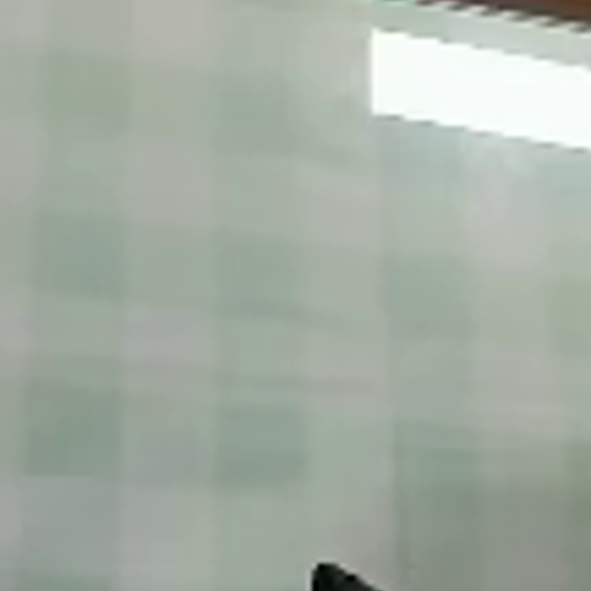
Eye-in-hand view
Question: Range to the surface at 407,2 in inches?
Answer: The camera is 24.5 inches from the surface at 407,2.

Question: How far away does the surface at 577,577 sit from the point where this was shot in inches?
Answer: I'd say 21.4 inches.

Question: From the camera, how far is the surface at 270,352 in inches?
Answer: Approximately 21.3 inches.

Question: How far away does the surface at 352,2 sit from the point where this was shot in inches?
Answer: 24.1 inches from the camera.

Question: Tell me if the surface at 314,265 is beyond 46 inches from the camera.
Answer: Nope

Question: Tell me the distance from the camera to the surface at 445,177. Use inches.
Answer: 23.4 inches from the camera.

